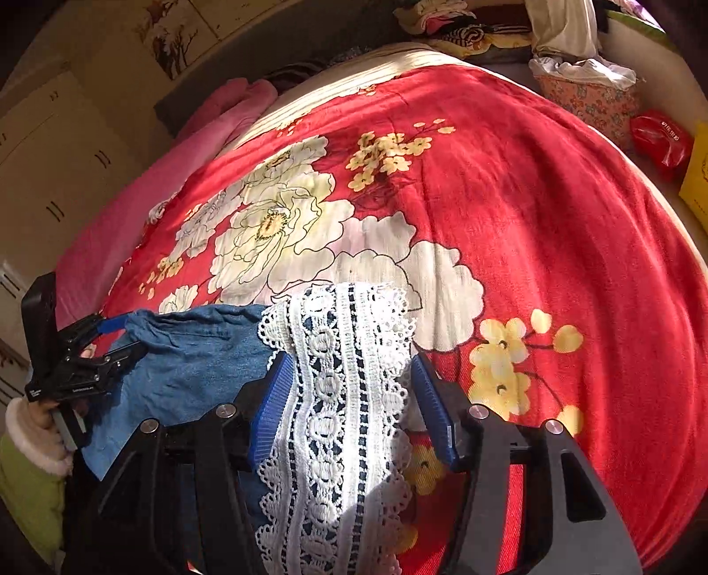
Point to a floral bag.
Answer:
[583,102]

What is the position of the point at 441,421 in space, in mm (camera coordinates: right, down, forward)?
(29, 42, 77)

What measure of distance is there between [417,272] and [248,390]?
4.16 inches

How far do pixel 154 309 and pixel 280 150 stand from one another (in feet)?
1.030

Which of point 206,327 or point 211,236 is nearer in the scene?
point 206,327

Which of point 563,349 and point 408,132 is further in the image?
point 408,132

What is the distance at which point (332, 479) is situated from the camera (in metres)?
0.096

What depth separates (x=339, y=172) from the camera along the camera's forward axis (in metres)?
0.261

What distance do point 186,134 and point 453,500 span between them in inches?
63.63

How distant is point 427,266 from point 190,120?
156.8 cm

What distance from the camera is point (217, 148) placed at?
2.561ft

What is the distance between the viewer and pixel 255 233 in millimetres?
261

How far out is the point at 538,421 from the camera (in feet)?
0.277

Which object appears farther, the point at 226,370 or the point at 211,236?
the point at 211,236

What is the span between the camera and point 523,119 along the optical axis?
175 millimetres

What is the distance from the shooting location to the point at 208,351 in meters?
0.171

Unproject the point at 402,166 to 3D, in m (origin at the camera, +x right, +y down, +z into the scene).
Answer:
(0.042, -0.103, 0.206)

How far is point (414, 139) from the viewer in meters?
0.225
